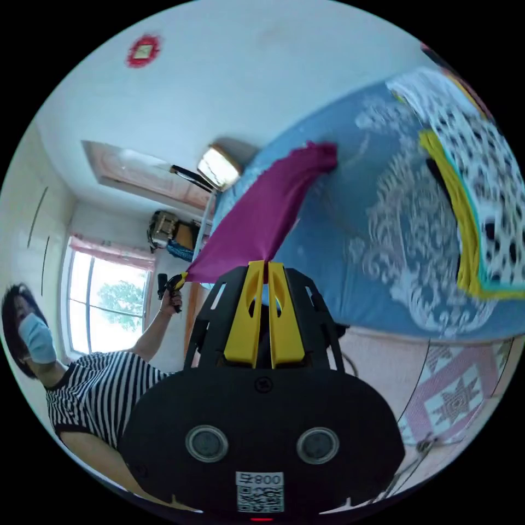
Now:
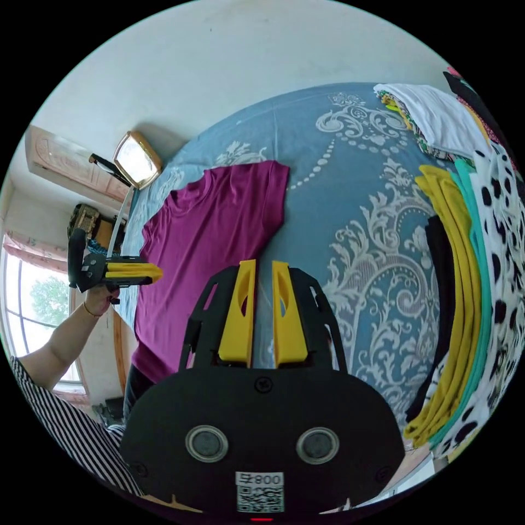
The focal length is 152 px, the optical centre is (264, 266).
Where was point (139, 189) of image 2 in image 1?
[221, 191]
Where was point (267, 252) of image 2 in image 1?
[341, 198]
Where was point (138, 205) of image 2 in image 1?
[223, 203]
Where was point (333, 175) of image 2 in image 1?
[371, 152]
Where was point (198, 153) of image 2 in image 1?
[274, 155]
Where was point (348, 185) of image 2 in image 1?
[379, 155]
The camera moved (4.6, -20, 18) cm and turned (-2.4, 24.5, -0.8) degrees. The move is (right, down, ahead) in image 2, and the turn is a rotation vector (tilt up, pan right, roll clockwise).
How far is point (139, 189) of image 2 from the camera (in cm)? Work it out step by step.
In image 1: (221, 191)
Lens distortion: too large to triangulate
Depth ≈ 88.5 cm
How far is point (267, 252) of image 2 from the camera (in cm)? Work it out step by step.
In image 1: (341, 198)
Lens distortion: too large to triangulate
Depth ≈ 28.4 cm
